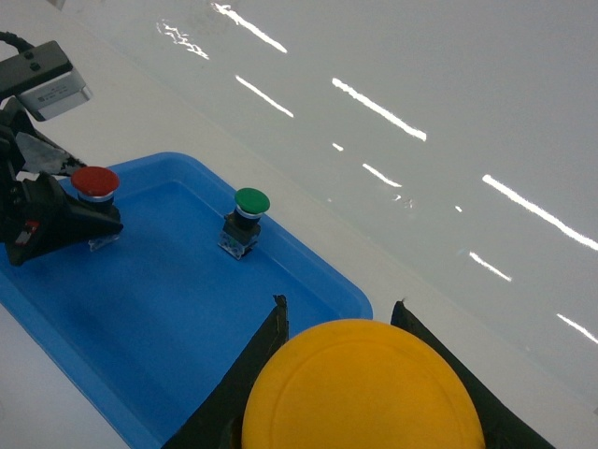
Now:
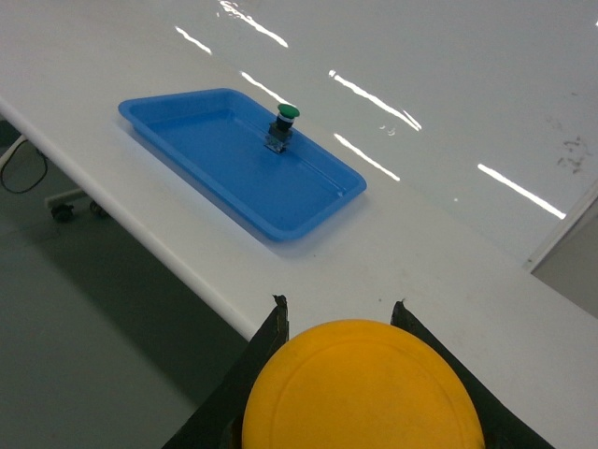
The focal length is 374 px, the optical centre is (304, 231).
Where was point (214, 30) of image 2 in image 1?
[168, 53]
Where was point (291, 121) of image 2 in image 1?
[256, 216]
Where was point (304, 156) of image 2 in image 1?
[279, 258]
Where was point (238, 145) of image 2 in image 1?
[175, 252]
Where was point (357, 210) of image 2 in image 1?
hidden
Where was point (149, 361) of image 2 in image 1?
out of view
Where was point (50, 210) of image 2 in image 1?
out of view
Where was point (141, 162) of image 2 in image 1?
out of view
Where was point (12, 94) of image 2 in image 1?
out of view
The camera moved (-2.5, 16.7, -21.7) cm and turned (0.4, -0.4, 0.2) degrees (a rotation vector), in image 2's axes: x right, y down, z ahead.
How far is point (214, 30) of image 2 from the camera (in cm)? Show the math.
Match in image 1: (168, 53)
Lens distortion: small
With the camera's turn undone = (168, 53) rotated by (-0.4, 0.4, -0.2) degrees = (171, 57)
Disparity in x = 171 - 214 = -43 px
Pixels from centre = 171 - 304 = -133 px
Depth = (focal length * move right - pixels from centre * move ahead) / disparity = (374 * (-2.5) - (-133) * (-21.7)) / (-43) = (-935 - 2886.1) / (-43) = -3821.1 / (-43) = 88.9 cm
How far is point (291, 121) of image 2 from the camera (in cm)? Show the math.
Match in image 1: (256, 216)
Lens distortion: small
With the camera's turn undone = (256, 216) rotated by (-0.4, 0.4, -0.2) degrees = (259, 219)
Disparity in y = 219 - 121 = 98 px
Pixels from centre = 219 - 231 = -12 px
Depth = (focal length * move down - pixels from centre * move ahead) / disparity = (374 * 16.7 - (-12) * (-21.7)) / 98 = (6245.8 - 260.4) / 98 = 5985.4 / 98 = 61.1 cm
